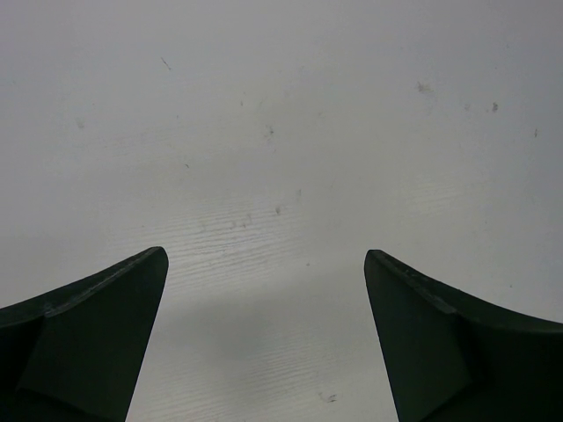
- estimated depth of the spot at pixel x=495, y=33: 43.0 cm
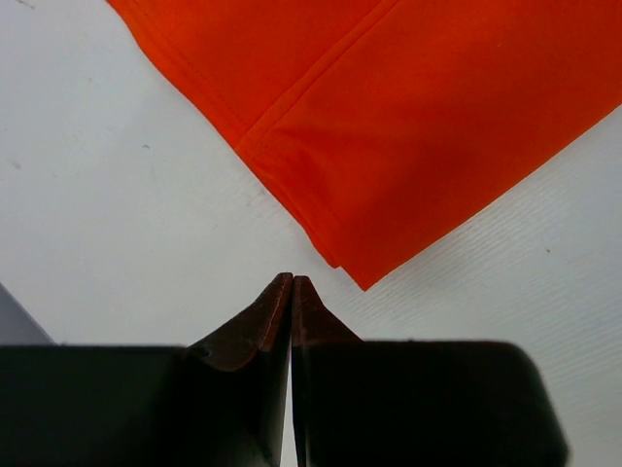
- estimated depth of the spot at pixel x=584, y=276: 20.7 cm
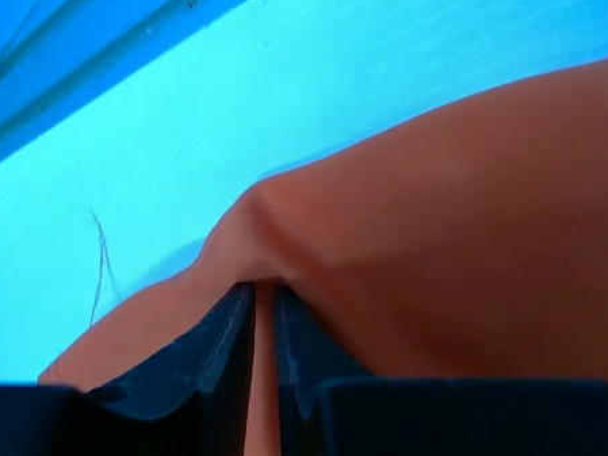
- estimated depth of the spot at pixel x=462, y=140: 11.0 cm
